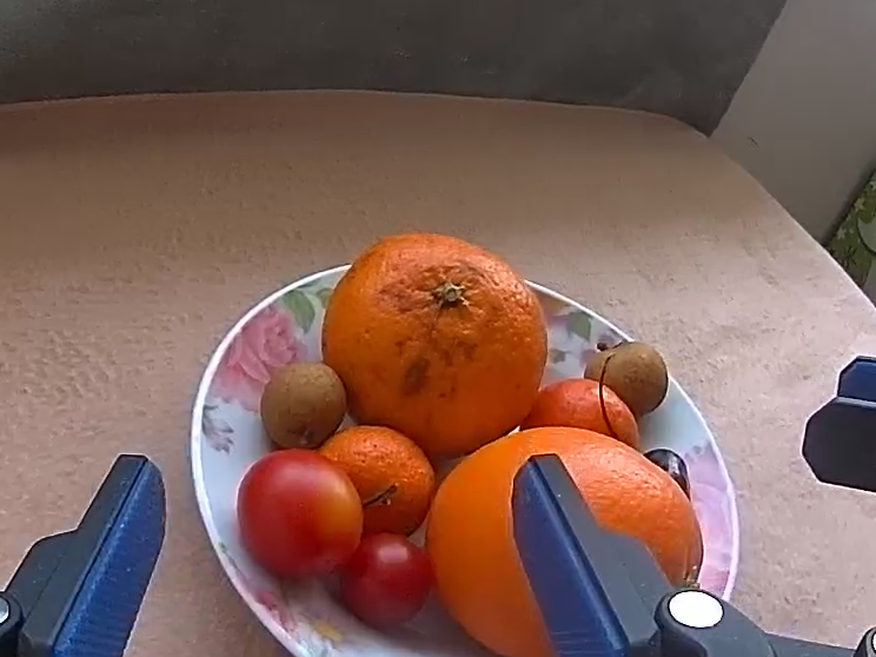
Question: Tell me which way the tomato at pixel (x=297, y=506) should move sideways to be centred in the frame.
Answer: right

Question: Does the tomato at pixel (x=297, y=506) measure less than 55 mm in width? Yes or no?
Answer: yes

